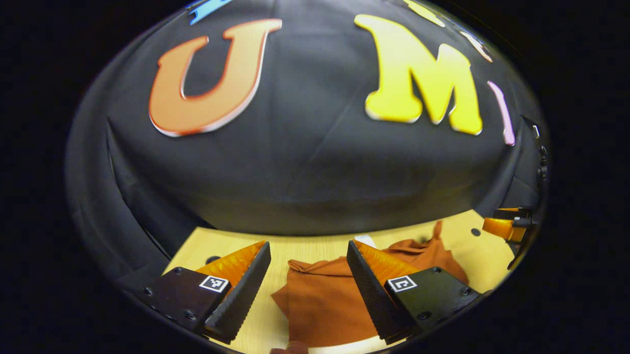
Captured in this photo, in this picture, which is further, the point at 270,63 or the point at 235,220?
the point at 235,220

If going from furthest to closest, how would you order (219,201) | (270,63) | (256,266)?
1. (219,201)
2. (270,63)
3. (256,266)

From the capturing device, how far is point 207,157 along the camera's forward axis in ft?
0.861

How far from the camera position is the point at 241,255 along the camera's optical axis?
0.352 ft

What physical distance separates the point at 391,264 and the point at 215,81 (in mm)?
372

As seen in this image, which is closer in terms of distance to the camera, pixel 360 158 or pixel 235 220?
pixel 360 158

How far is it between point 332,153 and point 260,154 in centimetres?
12.4

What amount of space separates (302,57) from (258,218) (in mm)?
383

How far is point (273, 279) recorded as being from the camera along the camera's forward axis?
30.8 cm

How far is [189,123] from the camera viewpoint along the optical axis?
22.8 centimetres

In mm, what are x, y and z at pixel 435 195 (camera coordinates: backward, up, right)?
(-347, -55, 323)

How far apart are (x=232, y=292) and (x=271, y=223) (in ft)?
1.015

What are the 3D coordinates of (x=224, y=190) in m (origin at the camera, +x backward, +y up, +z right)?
(-0.299, -0.032, -0.188)

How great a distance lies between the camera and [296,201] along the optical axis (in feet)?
1.052

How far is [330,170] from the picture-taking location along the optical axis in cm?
28.9

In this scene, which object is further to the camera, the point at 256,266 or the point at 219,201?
the point at 219,201

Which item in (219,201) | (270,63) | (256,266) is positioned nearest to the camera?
(256,266)

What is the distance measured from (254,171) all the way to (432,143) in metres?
0.363

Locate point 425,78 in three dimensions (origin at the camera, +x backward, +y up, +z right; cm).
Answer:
(-20.8, 22.4, 22.1)

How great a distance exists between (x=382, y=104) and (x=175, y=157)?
1.402ft

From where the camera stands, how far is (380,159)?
282 mm

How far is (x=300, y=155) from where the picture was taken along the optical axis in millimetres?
274

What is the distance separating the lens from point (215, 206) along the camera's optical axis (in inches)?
12.73
